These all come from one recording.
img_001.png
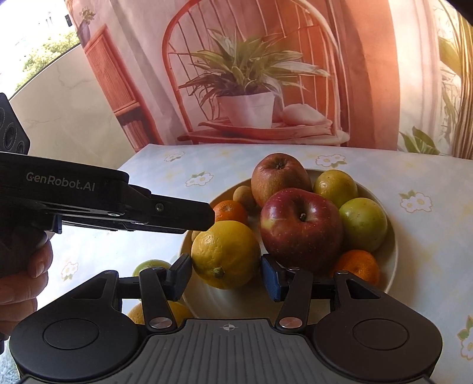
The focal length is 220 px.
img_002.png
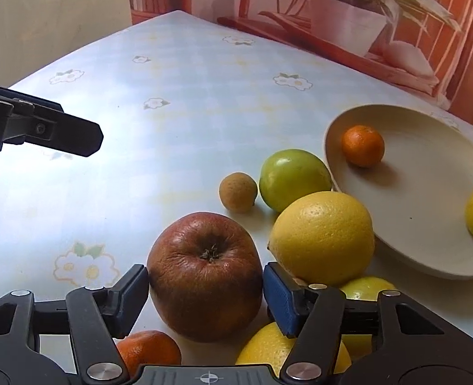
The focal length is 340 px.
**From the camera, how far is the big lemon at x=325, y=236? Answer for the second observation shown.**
Estimated at 17.4 cm.

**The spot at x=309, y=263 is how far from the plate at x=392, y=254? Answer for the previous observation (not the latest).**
That's roughly 7.2 cm.

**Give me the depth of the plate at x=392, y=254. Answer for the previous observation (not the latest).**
About 13.3 cm from the camera.

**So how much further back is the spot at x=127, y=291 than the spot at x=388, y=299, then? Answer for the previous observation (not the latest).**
The spot at x=127, y=291 is farther by 2.4 cm.

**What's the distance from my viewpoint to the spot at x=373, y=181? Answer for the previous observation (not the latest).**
22.8 cm, roughly.

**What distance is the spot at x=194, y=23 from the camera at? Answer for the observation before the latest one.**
Estimated at 34.1 cm.

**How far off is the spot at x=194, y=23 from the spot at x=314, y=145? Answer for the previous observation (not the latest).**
The distance is about 35.2 cm.

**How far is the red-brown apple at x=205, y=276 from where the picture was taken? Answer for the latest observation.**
Somewhere near 12.6 cm.

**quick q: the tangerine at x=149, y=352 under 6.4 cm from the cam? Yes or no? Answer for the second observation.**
no

